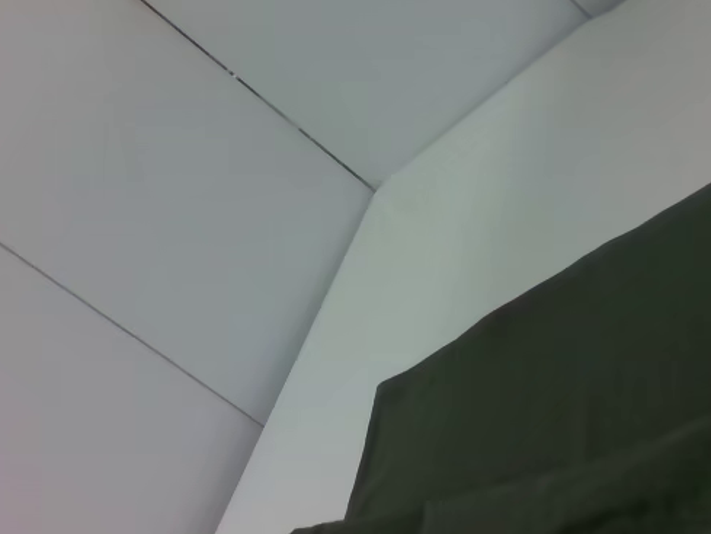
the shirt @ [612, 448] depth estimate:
50 cm.
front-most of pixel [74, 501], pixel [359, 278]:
Pixel [74, 501].
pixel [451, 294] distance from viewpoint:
81 cm.
